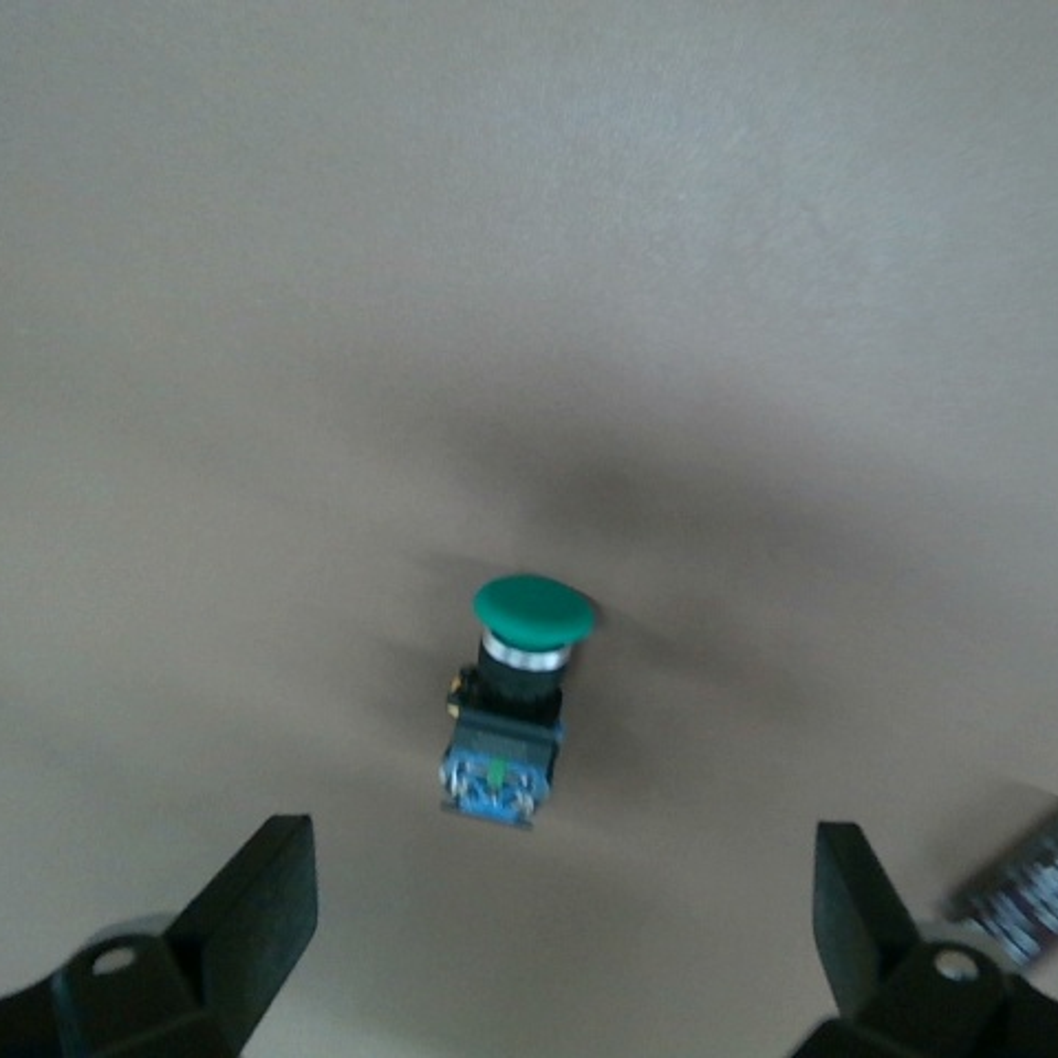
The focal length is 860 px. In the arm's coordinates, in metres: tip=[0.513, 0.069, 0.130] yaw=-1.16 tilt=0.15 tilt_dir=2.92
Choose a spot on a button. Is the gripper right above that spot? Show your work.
Button: pixel (516, 697)
Going straight down, the gripper lands at: (628, 615)
Offset right in the picture ~ -0.034 m
Offset up in the picture ~ -0.018 m
Picture right, in the arm's axes = (cos(yaw), sin(yaw)) = (cos(-1.16), sin(-1.16)) = (0.399, -0.917)
Picture up, in the arm's axes = (-sin(yaw), cos(yaw)) = (0.917, 0.399)
Move = offset right * picture right + offset up * picture up = -0.034 * (0.399, -0.917) + (-0.018) * (0.917, 0.399) = (-0.030, 0.024) m
New position = tip + move = (0.513, 0.069) + (-0.030, 0.024) = (0.483, 0.093) m
Length of the move = sqrt((-0.030)**2 + 0.024**2) = 0.038 m
Lined up (within 0.02 m)? 0.038 >= 0.02, so no
